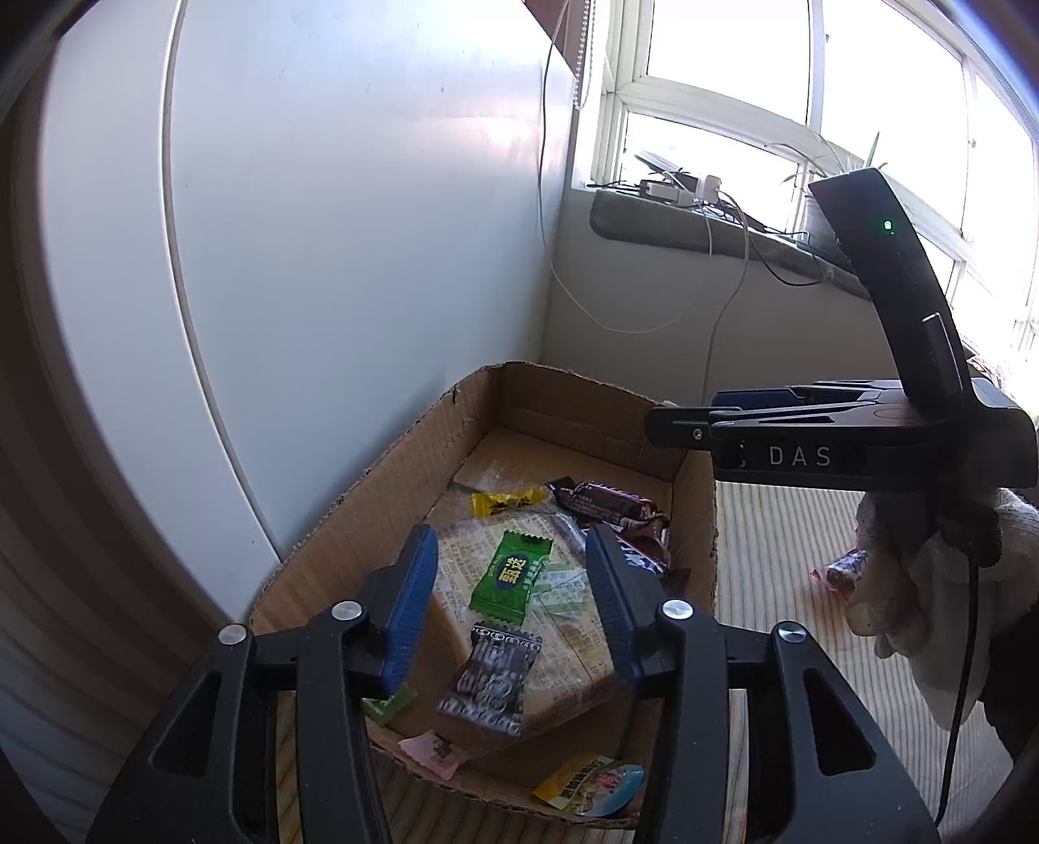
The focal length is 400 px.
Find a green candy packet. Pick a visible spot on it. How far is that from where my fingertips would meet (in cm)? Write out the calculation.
Where the fingertips would meet: at (510, 536), depth ≈ 13.1 cm
Green candy packet: at (510, 572), depth ≈ 16.9 cm
Forward = object depth - fingertip depth = 16.9 - 13.1 = 3.8 cm
Right of the fingertips ≈ 0.0 cm
Down from the fingertips ≈ 2.7 cm
Distance = sqrt(forward^2 + right^2 + down^2) = sqrt(3.8^2 + 0.0^2 + 2.7^2) = 4.7 cm
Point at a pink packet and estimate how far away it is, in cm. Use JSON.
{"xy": [431, 753], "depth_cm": 11.0}
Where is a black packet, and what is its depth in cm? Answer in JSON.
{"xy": [491, 676], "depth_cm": 12.6}
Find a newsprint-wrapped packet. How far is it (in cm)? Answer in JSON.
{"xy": [572, 642], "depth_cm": 15.4}
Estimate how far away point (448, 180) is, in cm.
21.4
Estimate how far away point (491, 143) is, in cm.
25.4
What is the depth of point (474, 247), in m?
0.289
